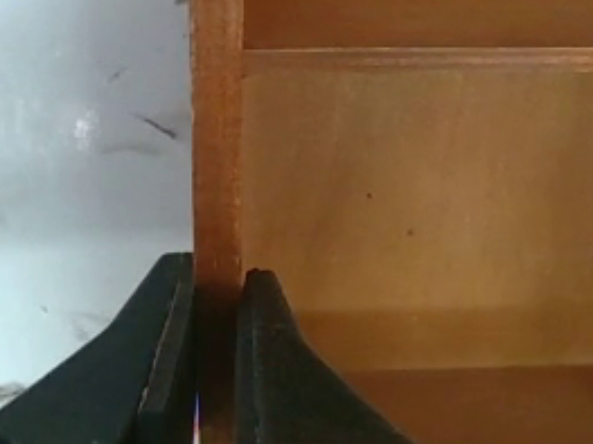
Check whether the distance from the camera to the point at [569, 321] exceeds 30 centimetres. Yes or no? No.
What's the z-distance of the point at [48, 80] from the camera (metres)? About 0.160 metres.
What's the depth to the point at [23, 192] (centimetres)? About 17.0 centimetres.
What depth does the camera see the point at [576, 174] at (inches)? About 6.8 inches.
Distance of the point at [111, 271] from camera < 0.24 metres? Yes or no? Yes.
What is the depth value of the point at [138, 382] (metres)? About 0.092 metres.
